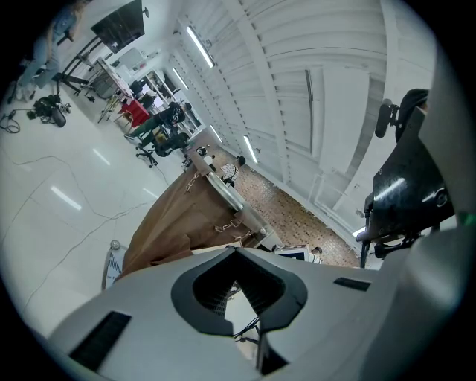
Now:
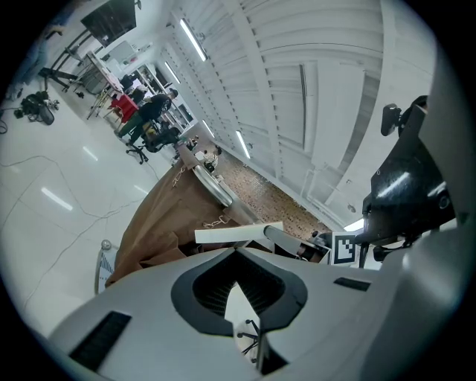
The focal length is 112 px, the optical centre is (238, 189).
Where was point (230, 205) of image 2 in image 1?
[241, 209]
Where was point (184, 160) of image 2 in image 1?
[197, 166]
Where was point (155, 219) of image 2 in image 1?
[169, 222]
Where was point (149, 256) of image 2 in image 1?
[160, 257]
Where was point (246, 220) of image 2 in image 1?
[255, 225]
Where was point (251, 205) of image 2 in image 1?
[258, 209]
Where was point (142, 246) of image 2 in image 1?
[154, 247]
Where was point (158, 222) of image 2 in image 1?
[172, 224]
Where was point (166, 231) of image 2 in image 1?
[179, 233]
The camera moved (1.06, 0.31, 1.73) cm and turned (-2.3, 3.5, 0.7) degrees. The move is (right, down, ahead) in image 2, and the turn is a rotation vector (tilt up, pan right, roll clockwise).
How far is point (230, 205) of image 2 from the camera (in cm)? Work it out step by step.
Match in image 1: (241, 209)
Lens distortion: small
Corrected for the turn = (241, 209) rotated by (2.3, -3.5, -0.7) degrees = (234, 204)
Disparity in x = 234 - 230 = 4 px, too small to triangulate
Depth ~ 28.4 cm
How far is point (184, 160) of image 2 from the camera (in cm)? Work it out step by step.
Match in image 1: (197, 166)
Lens distortion: small
Corrected for the turn = (197, 166) rotated by (2.3, -3.5, -0.7) degrees = (188, 161)
Disparity in x = 188 - 184 = 4 px, too small to triangulate
Depth ~ 32.3 cm
